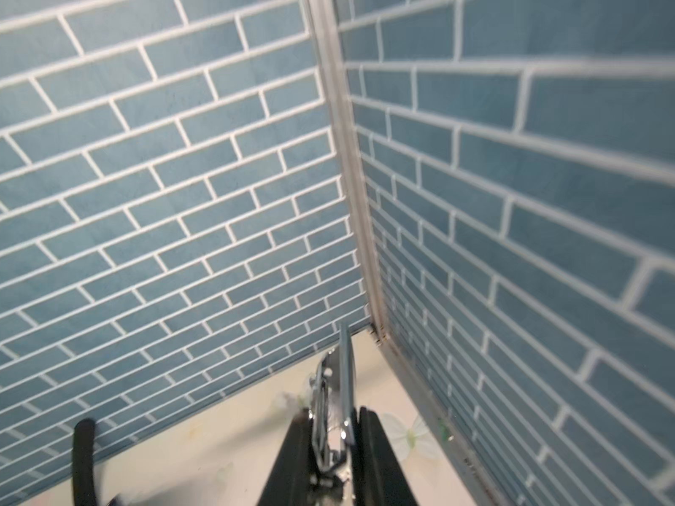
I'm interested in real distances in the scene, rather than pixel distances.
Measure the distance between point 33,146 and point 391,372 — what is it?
27.00 inches

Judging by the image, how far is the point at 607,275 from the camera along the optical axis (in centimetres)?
17.5

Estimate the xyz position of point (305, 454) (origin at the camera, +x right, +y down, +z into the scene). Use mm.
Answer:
(-8, 45, 67)

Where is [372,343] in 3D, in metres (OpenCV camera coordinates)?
(0.083, 0.204, 0.683)

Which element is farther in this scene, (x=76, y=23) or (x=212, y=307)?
(x=212, y=307)

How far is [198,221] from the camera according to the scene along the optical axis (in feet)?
1.54

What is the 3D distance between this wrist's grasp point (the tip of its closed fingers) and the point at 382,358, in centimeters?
59.1

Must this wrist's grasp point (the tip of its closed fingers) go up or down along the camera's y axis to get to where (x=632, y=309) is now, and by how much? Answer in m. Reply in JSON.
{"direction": "up", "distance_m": 0.023}

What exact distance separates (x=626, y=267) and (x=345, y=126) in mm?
381

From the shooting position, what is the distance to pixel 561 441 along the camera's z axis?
0.27 metres

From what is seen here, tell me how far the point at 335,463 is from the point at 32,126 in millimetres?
515

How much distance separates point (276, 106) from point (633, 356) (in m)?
0.45

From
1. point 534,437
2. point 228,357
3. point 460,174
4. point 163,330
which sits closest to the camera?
point 460,174

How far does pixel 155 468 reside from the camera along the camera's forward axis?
0.57m

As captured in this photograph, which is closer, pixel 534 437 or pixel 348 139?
pixel 534 437

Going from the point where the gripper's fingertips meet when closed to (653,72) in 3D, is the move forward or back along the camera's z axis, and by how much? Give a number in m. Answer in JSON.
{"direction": "forward", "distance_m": 0.032}

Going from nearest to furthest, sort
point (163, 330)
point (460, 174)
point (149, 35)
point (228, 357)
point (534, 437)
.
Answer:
point (460, 174), point (534, 437), point (149, 35), point (163, 330), point (228, 357)

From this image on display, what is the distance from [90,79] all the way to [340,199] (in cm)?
38.1

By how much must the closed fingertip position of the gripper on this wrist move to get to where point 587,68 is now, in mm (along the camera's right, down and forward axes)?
(127, -138, 54)

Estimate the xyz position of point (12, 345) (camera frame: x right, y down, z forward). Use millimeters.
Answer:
(-549, 145, 453)

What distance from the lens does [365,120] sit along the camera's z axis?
0.41 m

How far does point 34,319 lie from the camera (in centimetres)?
44.9

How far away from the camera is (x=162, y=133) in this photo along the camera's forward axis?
15.59 inches

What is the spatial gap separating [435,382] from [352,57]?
0.52 meters

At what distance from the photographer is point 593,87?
14.8cm

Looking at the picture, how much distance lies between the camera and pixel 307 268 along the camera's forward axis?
58.6 centimetres

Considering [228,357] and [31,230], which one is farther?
[228,357]
